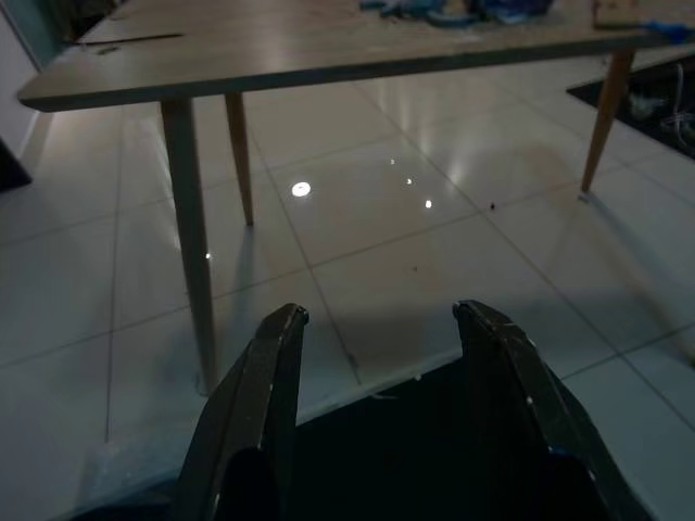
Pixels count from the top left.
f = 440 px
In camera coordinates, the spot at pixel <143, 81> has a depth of 21 inches.
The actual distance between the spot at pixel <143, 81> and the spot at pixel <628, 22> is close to 22 inches.
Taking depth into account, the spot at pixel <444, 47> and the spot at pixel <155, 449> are 36 inches apart.
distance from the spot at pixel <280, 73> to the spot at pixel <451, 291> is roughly 32 inches
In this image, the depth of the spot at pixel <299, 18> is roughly 25 inches.
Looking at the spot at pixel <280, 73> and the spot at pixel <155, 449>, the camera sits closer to the spot at pixel <280, 73>.
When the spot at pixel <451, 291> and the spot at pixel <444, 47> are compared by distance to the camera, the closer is the spot at pixel <444, 47>.
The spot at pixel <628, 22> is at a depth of 20 inches.
